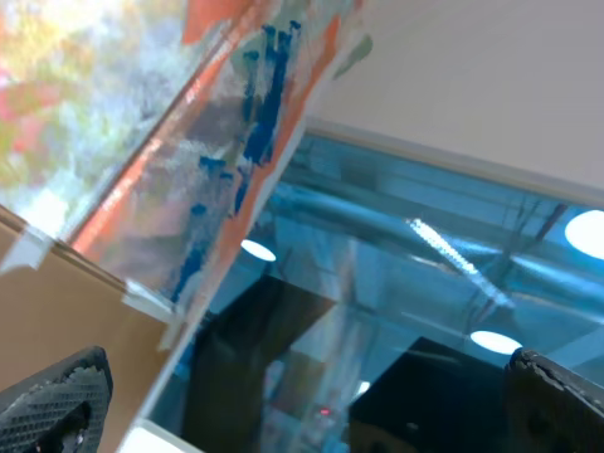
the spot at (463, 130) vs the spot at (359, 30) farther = The spot at (359, 30)
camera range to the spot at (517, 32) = 116 centimetres
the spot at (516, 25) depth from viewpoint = 116 centimetres
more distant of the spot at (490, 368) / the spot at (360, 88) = The spot at (360, 88)
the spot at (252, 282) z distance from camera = 109 centimetres
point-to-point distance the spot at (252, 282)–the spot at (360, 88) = 68 centimetres
